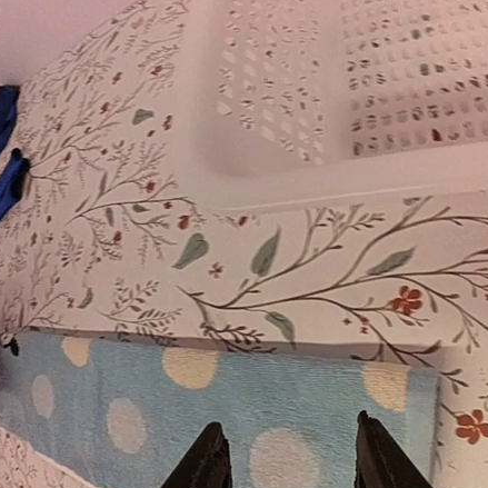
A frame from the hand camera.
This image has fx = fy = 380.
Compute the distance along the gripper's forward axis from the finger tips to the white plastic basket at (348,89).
Around 7.6 inches to go.
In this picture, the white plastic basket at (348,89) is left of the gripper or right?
Right!
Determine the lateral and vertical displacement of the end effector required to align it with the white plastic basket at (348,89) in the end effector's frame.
It's 1.6 inches to the right and 3.1 inches up.
